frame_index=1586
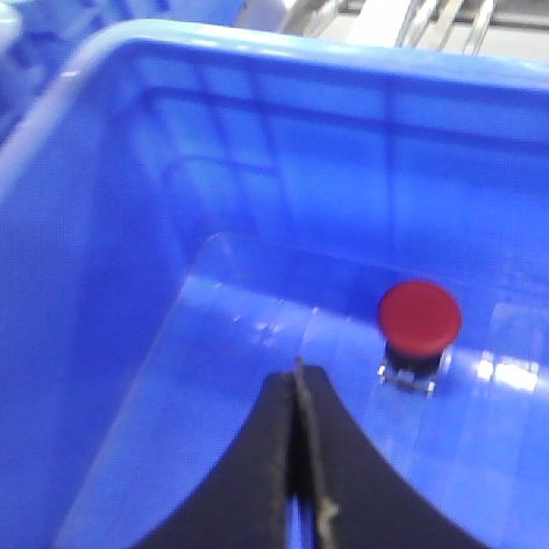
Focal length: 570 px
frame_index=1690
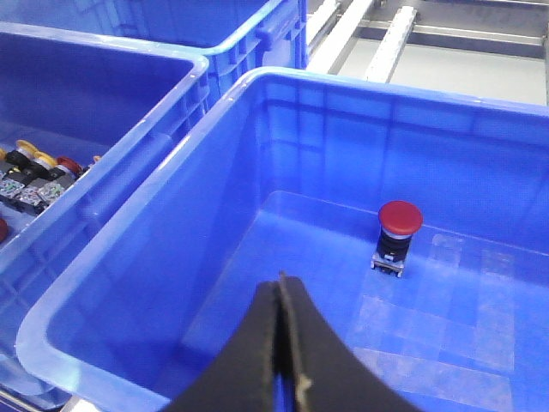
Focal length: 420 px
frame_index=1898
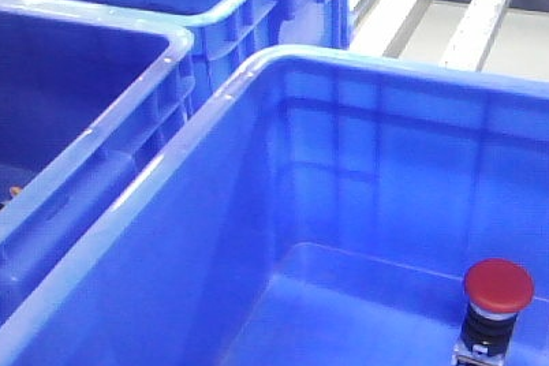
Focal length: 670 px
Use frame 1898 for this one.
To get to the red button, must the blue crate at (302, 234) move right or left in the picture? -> Right
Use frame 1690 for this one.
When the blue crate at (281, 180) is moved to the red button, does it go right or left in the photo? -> Right
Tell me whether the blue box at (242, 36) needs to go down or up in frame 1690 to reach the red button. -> Down
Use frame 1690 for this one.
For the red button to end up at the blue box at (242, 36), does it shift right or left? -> Left
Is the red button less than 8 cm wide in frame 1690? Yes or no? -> Yes
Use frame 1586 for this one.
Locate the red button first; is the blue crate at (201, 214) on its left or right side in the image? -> Left
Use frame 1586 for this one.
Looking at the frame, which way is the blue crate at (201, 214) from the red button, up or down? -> Up
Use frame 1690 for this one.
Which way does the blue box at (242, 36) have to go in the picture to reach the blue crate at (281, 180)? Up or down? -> Down
